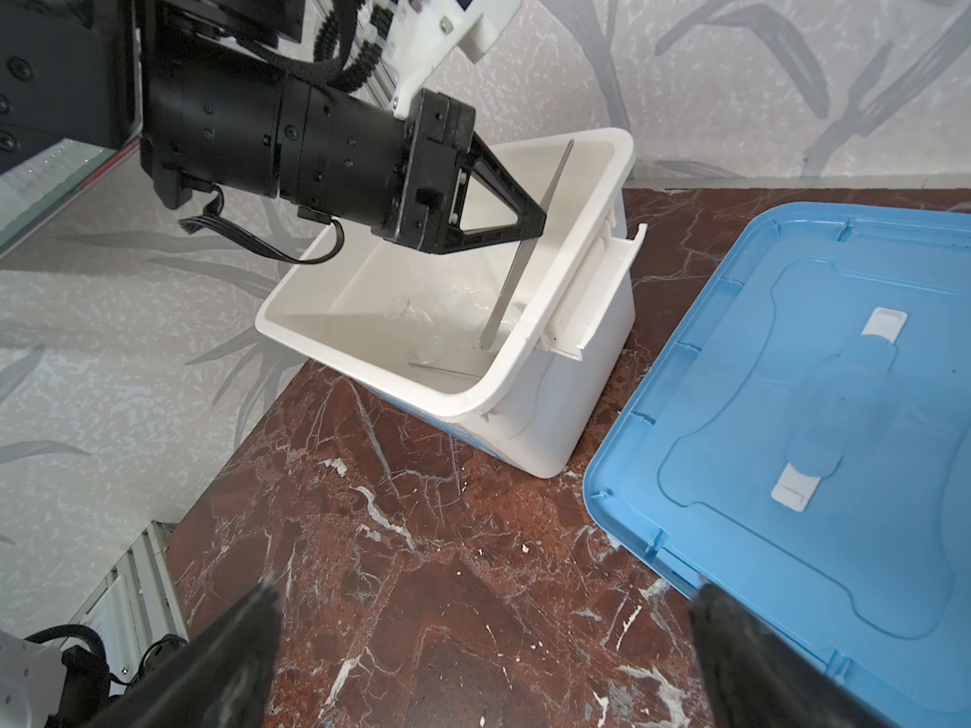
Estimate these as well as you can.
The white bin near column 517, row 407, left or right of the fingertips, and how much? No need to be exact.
0.03 meters right.
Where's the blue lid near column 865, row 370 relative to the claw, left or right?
Easy: right.
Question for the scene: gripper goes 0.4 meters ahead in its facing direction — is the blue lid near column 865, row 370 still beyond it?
no
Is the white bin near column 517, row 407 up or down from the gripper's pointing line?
Shift down.
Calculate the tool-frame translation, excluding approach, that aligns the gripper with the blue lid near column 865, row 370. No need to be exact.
It's 0.28 meters right and 0.05 meters down.
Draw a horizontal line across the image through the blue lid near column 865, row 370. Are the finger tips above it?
No.
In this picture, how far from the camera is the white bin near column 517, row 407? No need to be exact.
Approximately 0.27 meters.
